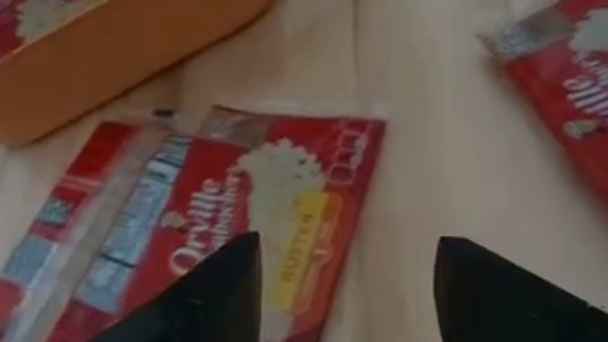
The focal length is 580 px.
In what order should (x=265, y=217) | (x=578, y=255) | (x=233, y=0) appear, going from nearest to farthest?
1. (x=578, y=255)
2. (x=265, y=217)
3. (x=233, y=0)

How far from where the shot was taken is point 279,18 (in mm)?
391

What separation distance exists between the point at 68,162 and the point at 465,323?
35.1cm

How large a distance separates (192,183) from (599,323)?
0.872 ft

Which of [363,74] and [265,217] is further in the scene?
[363,74]

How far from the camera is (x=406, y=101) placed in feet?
1.030

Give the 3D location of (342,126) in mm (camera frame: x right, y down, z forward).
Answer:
(21, -24, 311)

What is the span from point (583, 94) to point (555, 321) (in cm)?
22.0

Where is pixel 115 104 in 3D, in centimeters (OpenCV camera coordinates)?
(-13.1, -4.6, 40.2)

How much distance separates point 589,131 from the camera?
251 mm

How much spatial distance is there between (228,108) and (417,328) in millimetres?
172

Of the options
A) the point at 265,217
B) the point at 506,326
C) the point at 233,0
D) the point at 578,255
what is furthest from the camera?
the point at 233,0

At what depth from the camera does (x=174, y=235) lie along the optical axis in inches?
11.92

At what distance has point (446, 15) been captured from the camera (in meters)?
0.339

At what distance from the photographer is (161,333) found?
67mm

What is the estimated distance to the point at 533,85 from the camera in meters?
0.272

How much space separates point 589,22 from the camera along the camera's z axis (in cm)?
28.0

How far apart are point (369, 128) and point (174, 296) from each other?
0.237 meters

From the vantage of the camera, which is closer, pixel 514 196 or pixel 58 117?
pixel 514 196

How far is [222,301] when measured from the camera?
76mm

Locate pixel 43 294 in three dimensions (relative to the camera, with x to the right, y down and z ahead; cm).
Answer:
(-14.1, 6.7, 31.2)

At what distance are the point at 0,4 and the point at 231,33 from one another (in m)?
0.159

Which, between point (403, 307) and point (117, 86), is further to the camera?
point (117, 86)
